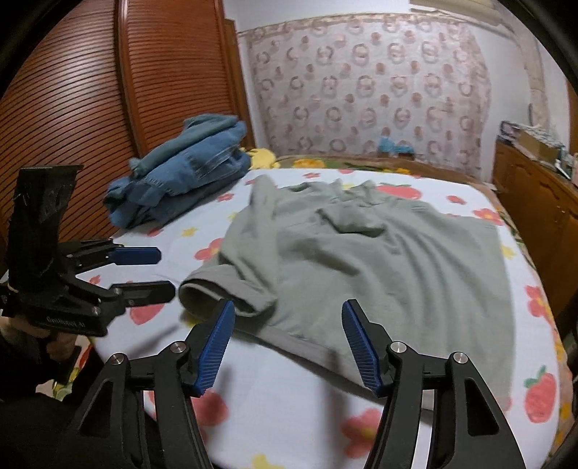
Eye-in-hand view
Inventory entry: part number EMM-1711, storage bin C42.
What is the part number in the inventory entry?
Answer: The part number is EMM-1711.
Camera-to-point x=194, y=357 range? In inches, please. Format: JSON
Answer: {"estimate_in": 2.7}
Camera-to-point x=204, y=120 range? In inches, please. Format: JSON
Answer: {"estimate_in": 16.8}
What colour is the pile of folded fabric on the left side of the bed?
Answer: The pile of folded fabric is blue.
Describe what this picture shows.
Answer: A grey garment is spread out on a bed with a fruit-patterned sheet, with a pile of blue fabric beside it and black gripper fingers in the foreground.
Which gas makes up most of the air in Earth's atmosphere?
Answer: Nitrogen
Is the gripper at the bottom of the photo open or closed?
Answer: The gripper is open.
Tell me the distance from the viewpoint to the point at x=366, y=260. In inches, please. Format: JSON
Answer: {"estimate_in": 8.2}
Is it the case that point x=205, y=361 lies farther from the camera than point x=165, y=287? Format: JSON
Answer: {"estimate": false}
